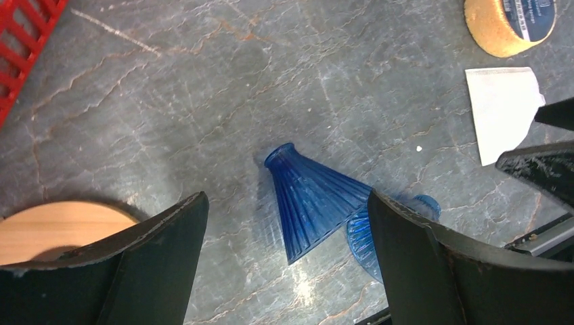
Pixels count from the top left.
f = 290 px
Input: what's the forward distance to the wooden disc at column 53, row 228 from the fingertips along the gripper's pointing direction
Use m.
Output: 0.009 m
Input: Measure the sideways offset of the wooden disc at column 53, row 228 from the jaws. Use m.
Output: Left 0.157 m
